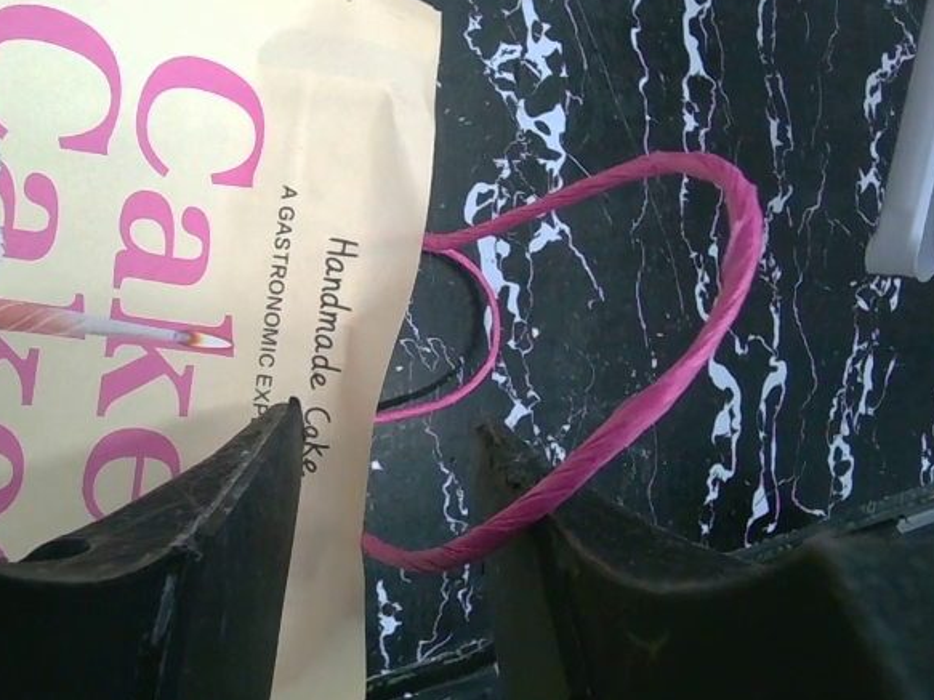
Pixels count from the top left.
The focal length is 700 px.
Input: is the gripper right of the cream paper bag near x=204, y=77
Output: Yes.
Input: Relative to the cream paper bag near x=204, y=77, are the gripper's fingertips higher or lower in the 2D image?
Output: Lower.
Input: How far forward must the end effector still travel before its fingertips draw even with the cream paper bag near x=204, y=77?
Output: 7.2 cm.
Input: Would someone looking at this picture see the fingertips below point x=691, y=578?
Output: No.
